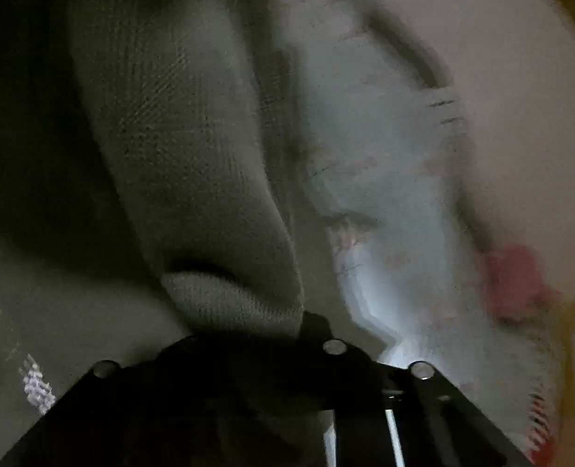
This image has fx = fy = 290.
Operator: Give me the range from the camera to point (46, 364). I need it in cm. No need to be exact.
Robot: 13 centimeters
Operator: Determine whether point (56, 389) or point (340, 160) is closer to the camera.
Robot: point (56, 389)
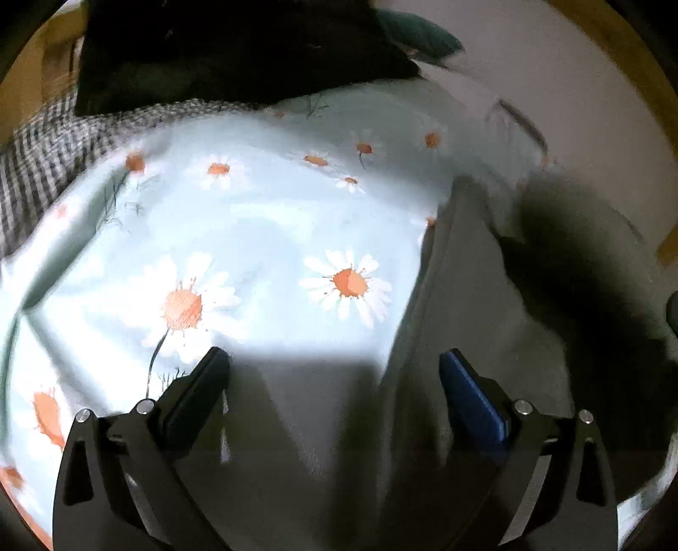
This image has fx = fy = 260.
Operator: Give me the range from the camera to point (484, 410). I need it in cm. No need to be exact.
Robot: 7 centimeters
Operator: Determine whether point (243, 445) or point (475, 170) is closer to the camera.
Robot: point (243, 445)
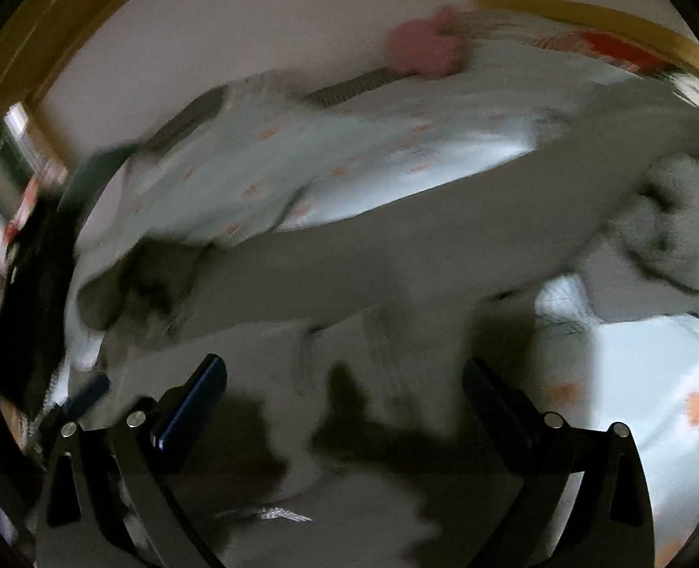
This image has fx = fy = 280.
Operator: Give me the range from the camera to point (432, 200). I need it in cm. No need to be exact.
Robot: 26 centimeters
Operator: Determine whether point (568, 271) or point (244, 49) is closer to the camera.
Robot: point (568, 271)
